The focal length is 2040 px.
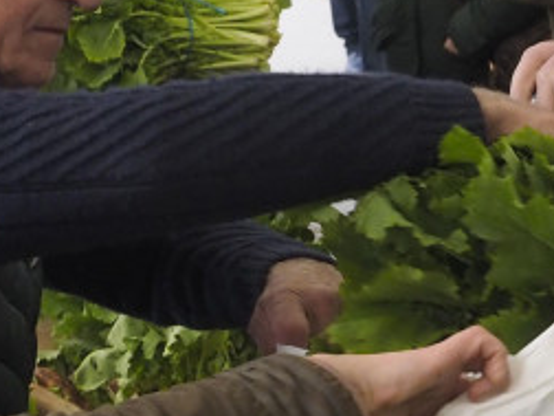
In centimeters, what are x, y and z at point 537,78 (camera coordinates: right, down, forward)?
(30, -15, 237)

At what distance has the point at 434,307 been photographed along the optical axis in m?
2.22

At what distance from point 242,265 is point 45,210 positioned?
56 cm

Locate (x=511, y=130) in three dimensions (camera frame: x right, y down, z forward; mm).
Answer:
(261, -86, 2275)

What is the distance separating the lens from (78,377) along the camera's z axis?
3.61m

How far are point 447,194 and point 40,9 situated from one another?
551mm

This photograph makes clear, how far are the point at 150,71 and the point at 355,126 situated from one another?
1650 mm

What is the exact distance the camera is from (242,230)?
2.78 m

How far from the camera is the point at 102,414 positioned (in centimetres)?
159

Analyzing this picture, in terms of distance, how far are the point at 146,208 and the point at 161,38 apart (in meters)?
1.71

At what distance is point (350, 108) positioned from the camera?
221 cm

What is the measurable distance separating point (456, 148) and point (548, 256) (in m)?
0.20

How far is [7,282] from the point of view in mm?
2455

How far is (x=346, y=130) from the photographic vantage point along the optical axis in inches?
86.5

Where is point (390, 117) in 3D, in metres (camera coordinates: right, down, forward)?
(0.12, -0.10, 2.22)

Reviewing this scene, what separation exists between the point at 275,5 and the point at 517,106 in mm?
1851

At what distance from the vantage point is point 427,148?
2.24m

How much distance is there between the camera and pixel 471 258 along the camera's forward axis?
7.24ft
